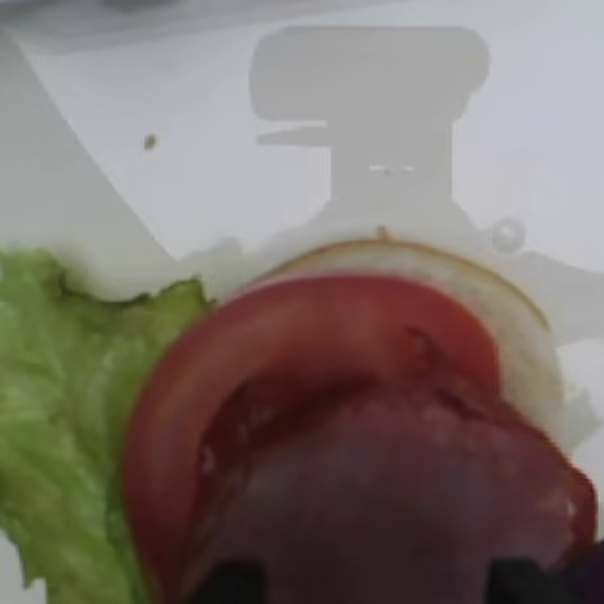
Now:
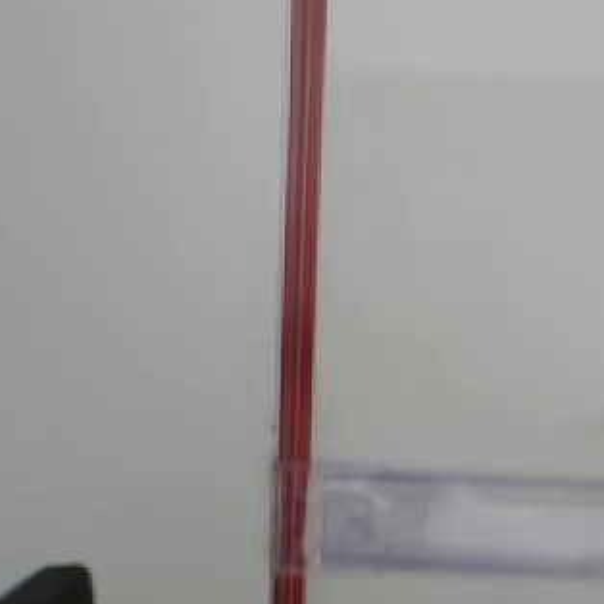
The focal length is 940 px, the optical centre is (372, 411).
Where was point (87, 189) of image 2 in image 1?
out of view
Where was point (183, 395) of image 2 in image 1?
out of view
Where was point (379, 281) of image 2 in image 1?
out of view
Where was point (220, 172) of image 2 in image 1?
out of view
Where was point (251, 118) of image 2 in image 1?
out of view
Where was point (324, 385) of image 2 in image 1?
out of view
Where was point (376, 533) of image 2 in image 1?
out of view
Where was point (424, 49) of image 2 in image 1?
out of view
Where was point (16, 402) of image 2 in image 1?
out of view
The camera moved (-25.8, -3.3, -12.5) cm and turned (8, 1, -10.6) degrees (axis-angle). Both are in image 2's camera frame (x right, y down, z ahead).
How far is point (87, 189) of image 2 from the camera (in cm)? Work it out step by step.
In image 1: out of view, so can't triangulate
Estimated depth: about 29.5 cm
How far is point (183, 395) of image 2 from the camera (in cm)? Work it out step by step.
In image 1: out of view, so can't triangulate
Estimated depth: about 30.5 cm
